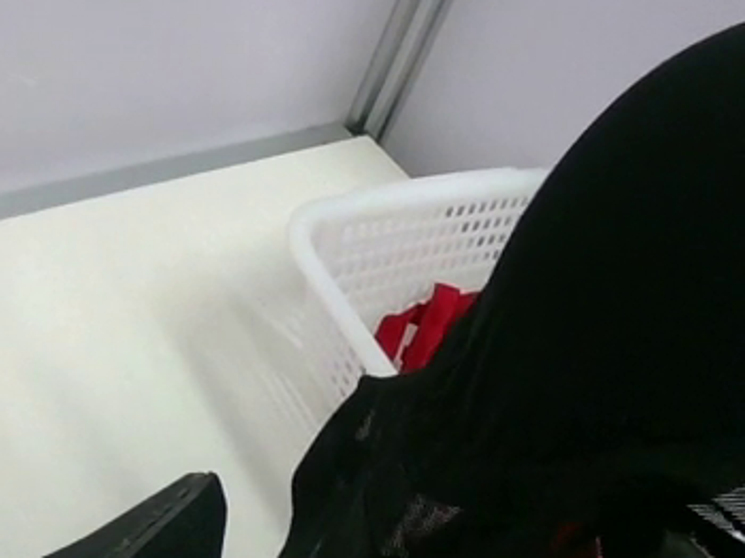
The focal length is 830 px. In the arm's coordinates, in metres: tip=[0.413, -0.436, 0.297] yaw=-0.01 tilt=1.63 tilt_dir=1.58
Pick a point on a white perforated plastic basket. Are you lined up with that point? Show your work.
White perforated plastic basket: pixel (375, 248)
Spot straight below the gripper: (407, 493)
Error right in the image ≈ 0.050 m, ignoring height (the point only appears left of the landing spot because of the viewpoint)
Error up in the image ≈ 0.319 m
Image right, in the arm's axes = (cos(yaw), sin(yaw)) = (cos(-0.01), sin(-0.01)) = (1.000, -0.010)
Image up, in the arm's axes = (-sin(yaw), cos(yaw)) = (0.010, 1.000)
Move = error right × image right + error up × image up = 0.050 × (1.000, -0.010) + 0.319 × (0.010, 1.000) = (0.053, 0.319) m
Goal = tip + move = (0.413, -0.436) + (0.053, 0.319) = (0.466, -0.117) m
Length of the move = √(0.053² + 0.319²) = 0.323 m
Lined up (within 0.02 m)? 0.323 ≥ 0.02, so no
